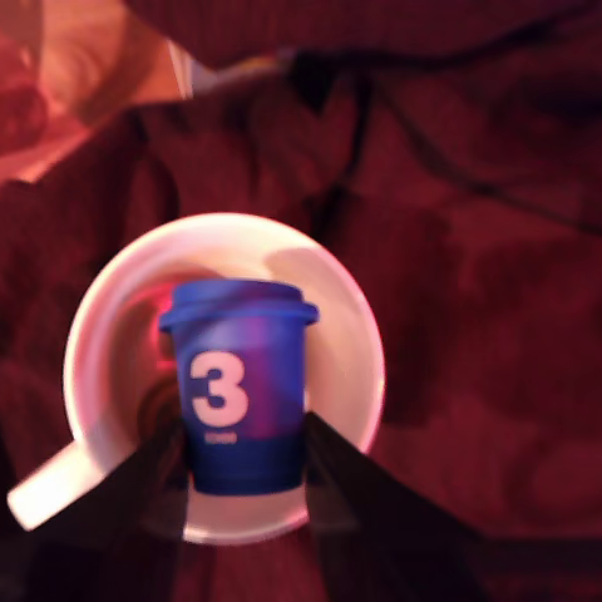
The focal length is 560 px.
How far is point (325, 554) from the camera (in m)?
0.104
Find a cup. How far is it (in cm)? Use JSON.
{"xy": [237, 332], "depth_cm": 10.9}
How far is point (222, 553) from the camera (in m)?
0.214
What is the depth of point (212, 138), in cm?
21.6
